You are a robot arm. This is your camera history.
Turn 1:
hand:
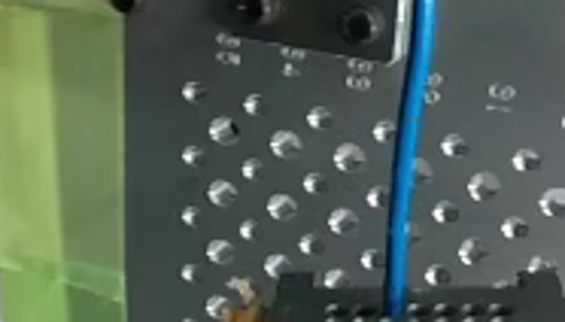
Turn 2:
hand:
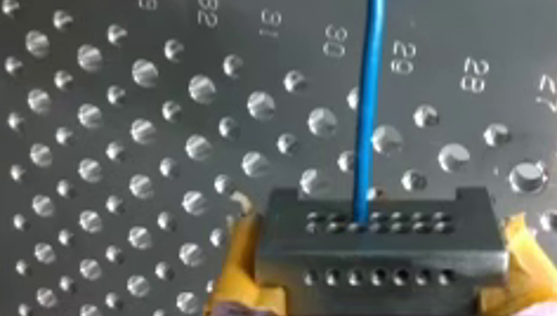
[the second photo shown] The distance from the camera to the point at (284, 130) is 8.4 inches.
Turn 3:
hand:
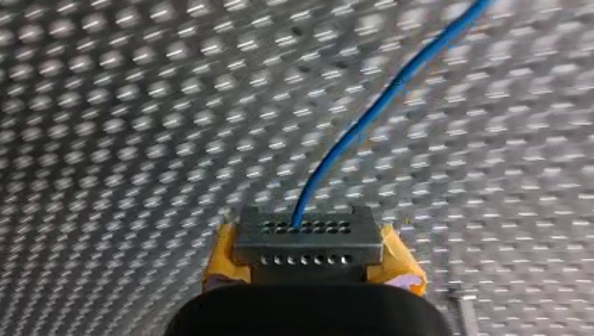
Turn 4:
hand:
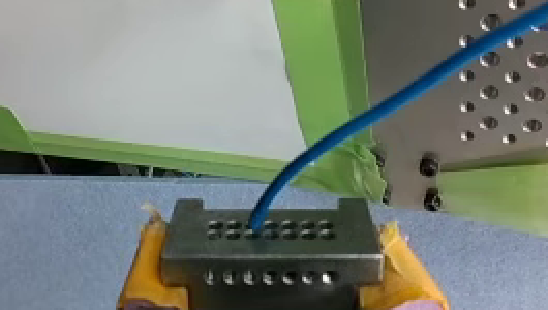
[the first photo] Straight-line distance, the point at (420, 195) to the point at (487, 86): 1.5 inches.
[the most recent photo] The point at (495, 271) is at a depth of 17.1 inches.
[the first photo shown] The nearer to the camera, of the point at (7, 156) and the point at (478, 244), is the point at (478, 244).
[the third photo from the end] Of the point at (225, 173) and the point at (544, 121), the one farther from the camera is the point at (225, 173).
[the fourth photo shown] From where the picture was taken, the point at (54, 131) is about 18.7 inches away.
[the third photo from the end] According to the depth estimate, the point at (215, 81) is 8.6 inches from the camera.
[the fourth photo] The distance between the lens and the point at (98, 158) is 18.9 inches.
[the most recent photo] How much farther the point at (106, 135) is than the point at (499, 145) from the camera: 5.0 inches.
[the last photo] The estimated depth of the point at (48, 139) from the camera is 19.1 inches.
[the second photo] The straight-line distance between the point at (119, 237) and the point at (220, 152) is 2.2 inches.
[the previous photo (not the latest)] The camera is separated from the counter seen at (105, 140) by 10.4 inches.
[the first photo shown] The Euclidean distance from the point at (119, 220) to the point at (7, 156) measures 1.7 inches.
